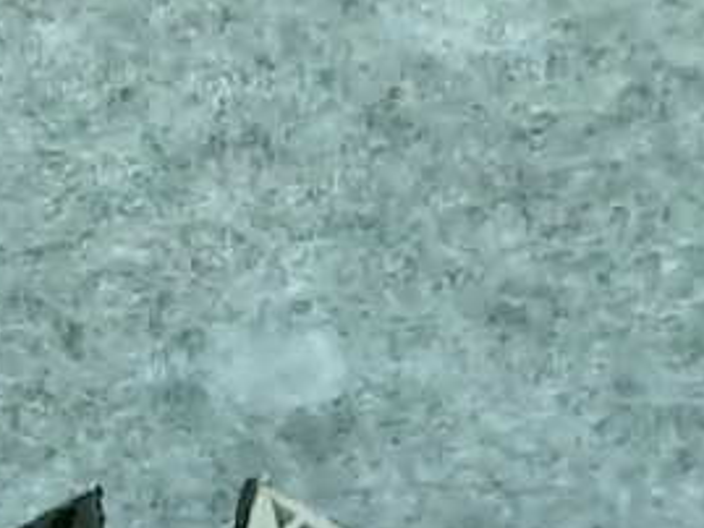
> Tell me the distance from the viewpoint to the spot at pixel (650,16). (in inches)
It's 5.7 in away.
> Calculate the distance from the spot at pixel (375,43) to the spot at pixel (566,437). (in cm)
Somewhere around 5.1 cm.
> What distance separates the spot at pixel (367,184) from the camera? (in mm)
Looks like 141 mm.
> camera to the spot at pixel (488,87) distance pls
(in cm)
About 14.4 cm from the camera.
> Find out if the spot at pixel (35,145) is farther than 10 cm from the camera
Yes.
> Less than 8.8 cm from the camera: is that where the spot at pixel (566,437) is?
No.
